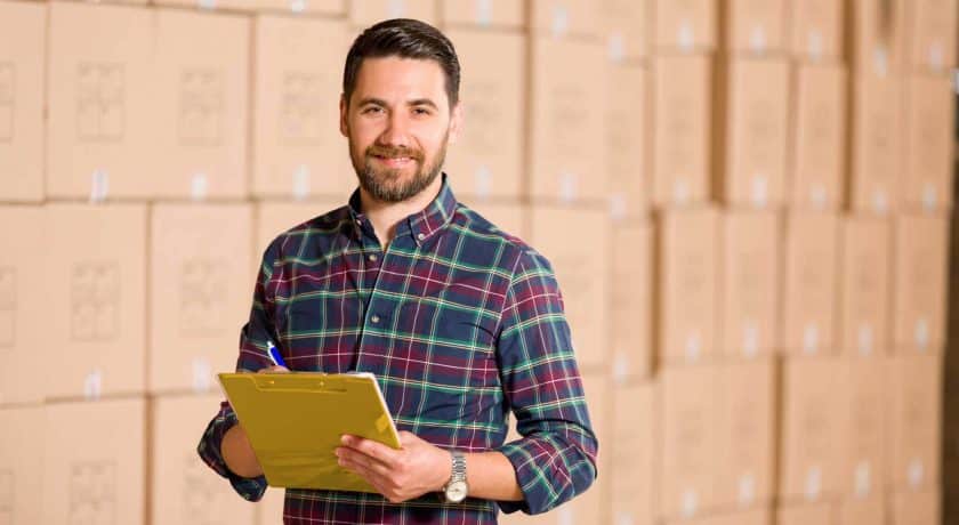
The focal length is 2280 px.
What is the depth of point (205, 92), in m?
4.752
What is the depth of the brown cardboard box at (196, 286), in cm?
477.2
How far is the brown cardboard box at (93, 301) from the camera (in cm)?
459.5
